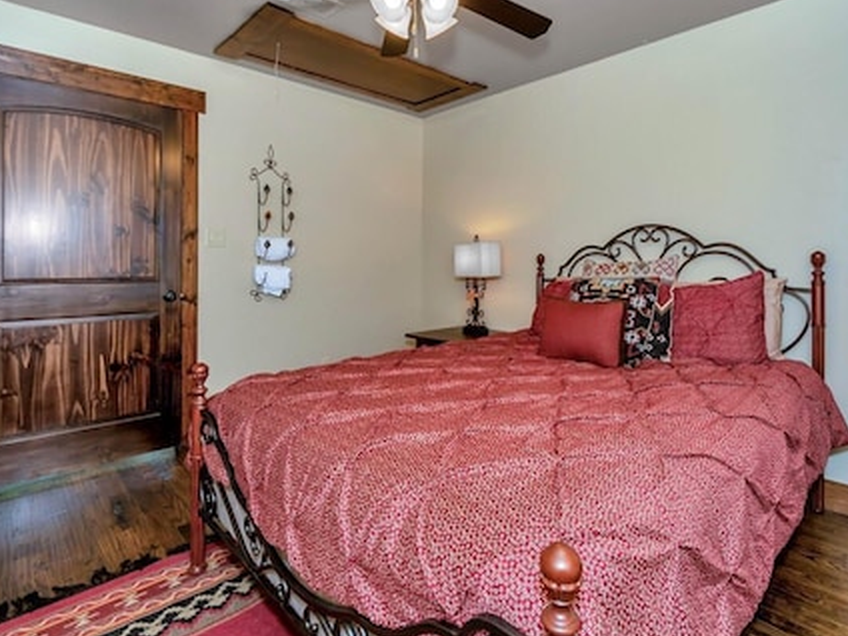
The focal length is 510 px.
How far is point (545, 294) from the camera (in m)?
2.989
